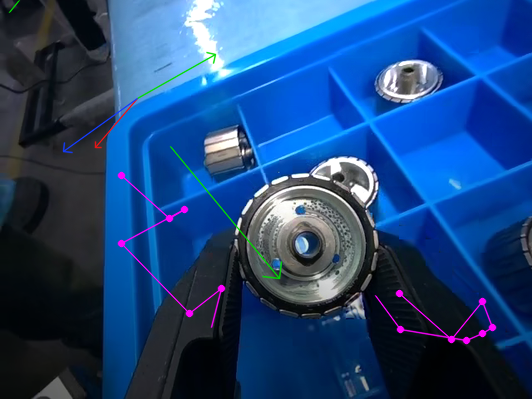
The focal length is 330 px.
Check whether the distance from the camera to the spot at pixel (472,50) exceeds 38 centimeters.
No.
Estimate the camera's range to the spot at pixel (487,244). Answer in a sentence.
Measured from the camera, the spot at pixel (487,244) is 14.3 centimeters away.
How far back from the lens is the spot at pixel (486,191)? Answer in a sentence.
In this image, the depth of the spot at pixel (486,191) is roughly 12.9 centimeters.
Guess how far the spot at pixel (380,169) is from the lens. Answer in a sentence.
The estimated depth of the spot at pixel (380,169) from the camera is 15.9 centimeters.
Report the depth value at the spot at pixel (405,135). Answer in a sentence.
Seen from the camera, the spot at pixel (405,135) lies at a depth of 16.5 centimeters.
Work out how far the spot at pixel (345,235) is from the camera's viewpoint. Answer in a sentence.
Relative to the camera, the spot at pixel (345,235) sits at a depth of 8.3 centimeters.
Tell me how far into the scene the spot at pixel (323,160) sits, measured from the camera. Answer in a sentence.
In camera coordinates, the spot at pixel (323,160) has a depth of 16.0 centimeters.
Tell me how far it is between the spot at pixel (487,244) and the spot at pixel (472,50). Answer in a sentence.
The distance from the spot at pixel (487,244) to the spot at pixel (472,50) is 12.3 centimeters.
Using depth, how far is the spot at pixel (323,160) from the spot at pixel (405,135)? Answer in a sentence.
The distance of the spot at pixel (323,160) from the spot at pixel (405,135) is about 4.5 centimeters.
